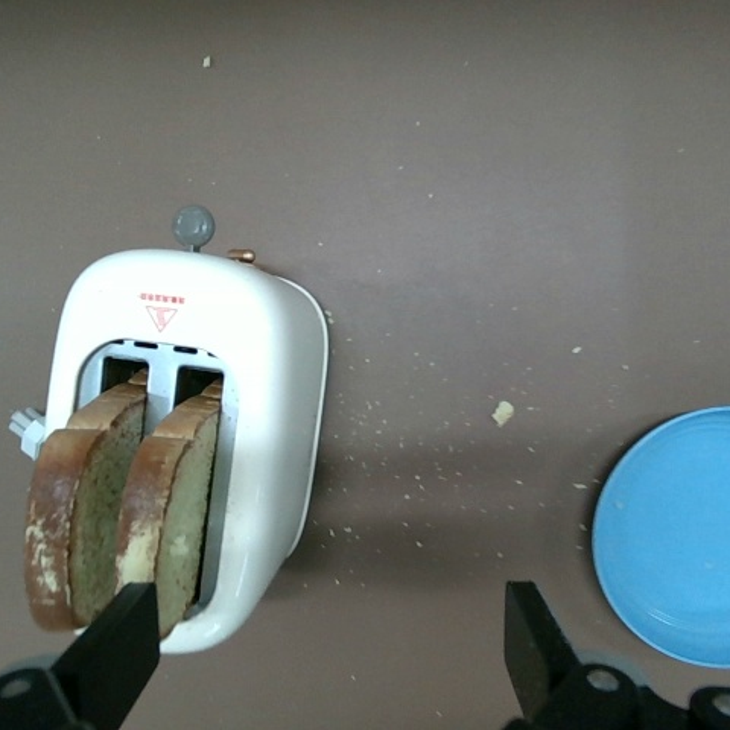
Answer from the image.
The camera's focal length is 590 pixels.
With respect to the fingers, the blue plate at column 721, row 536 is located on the right.
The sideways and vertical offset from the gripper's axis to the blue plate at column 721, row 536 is 0.28m right and 0.09m down.
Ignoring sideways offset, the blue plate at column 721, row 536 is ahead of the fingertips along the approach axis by 0.28m.
